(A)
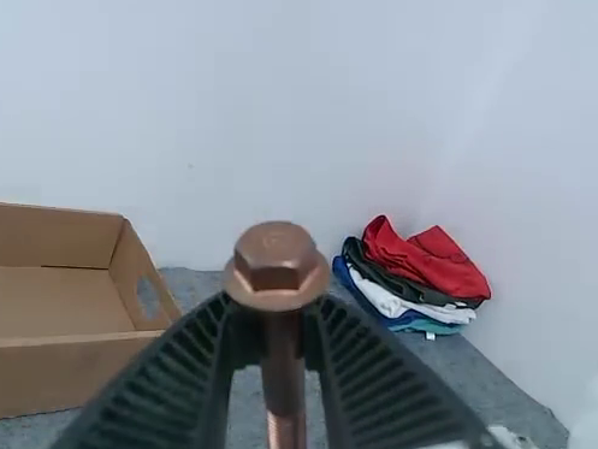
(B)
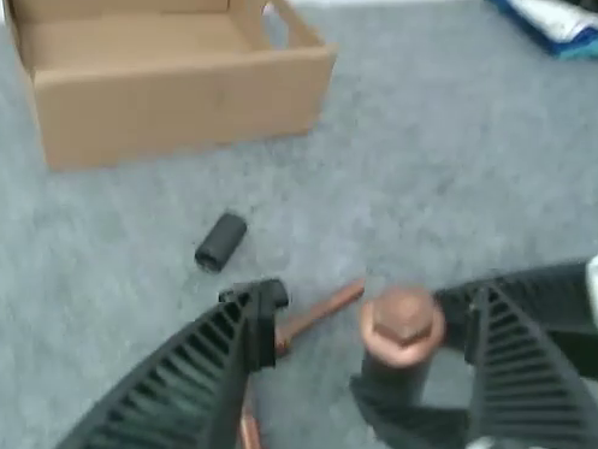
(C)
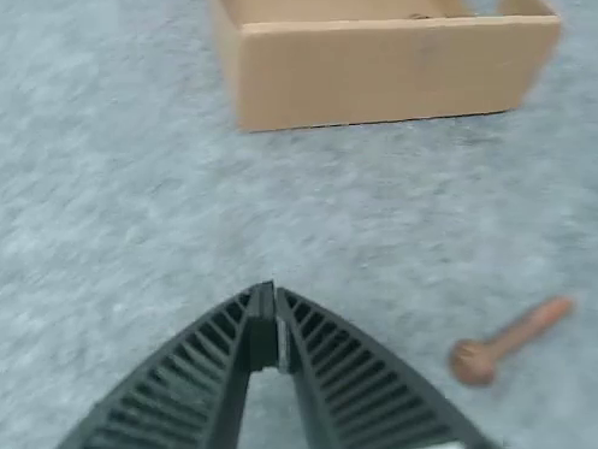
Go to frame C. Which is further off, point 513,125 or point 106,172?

Probably point 513,125.

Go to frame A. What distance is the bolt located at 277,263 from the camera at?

Somewhere near 0.113 m.

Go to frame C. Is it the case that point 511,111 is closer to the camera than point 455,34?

No

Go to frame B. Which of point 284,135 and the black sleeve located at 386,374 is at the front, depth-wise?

The black sleeve located at 386,374, I think.

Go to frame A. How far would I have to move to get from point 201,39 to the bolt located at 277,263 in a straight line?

Somewhere around 0.469 m.

